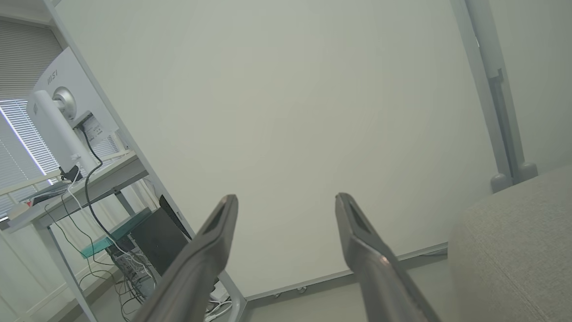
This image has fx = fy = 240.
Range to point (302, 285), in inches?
33.4 in
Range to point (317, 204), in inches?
29.4 in
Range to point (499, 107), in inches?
23.3 in
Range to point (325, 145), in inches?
27.1 in
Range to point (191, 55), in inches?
26.4 in
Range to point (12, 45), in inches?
93.5 in
